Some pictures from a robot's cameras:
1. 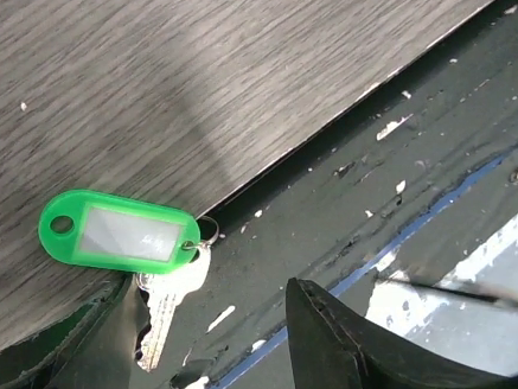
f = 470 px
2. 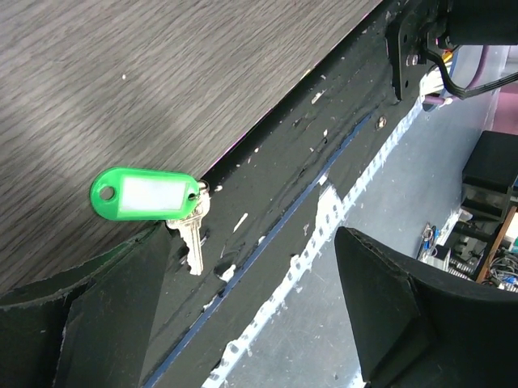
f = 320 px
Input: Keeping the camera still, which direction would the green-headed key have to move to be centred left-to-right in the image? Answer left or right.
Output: right
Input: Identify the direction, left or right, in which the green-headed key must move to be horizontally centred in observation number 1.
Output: right
